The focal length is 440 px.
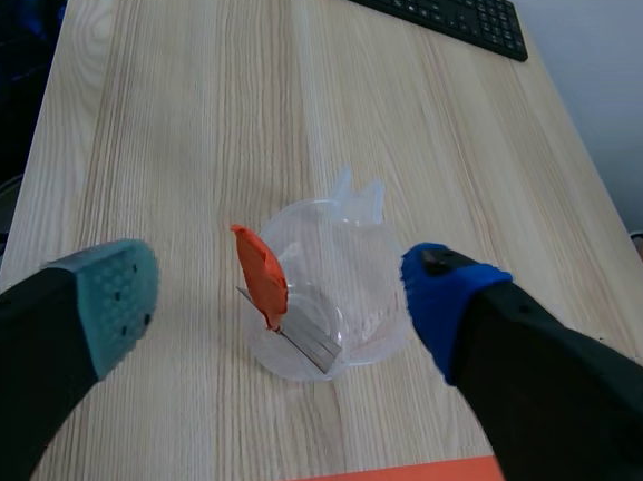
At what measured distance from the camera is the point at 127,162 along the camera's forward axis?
1.018ft

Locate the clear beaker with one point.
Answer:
(331, 295)

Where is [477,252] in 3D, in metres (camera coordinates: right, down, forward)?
(0.142, 0.011, 0.398)

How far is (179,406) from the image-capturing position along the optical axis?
9.70 inches

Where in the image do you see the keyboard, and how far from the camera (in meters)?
(426,11), 0.559 meters

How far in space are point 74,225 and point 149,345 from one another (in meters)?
0.093

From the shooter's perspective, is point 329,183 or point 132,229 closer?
point 132,229

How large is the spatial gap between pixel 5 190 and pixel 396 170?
93.5cm

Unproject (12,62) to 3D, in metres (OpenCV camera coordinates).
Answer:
(-0.608, -0.350, 0.851)

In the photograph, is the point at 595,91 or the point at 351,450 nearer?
the point at 351,450

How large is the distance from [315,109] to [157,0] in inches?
6.99

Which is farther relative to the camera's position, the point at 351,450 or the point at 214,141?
the point at 214,141

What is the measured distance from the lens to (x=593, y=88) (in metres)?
0.708

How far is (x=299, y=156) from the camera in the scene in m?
0.373

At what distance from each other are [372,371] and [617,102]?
2.230ft

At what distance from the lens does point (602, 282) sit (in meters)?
0.444

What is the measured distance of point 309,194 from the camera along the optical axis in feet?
1.171

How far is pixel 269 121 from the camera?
379 millimetres

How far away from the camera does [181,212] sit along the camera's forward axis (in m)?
0.306
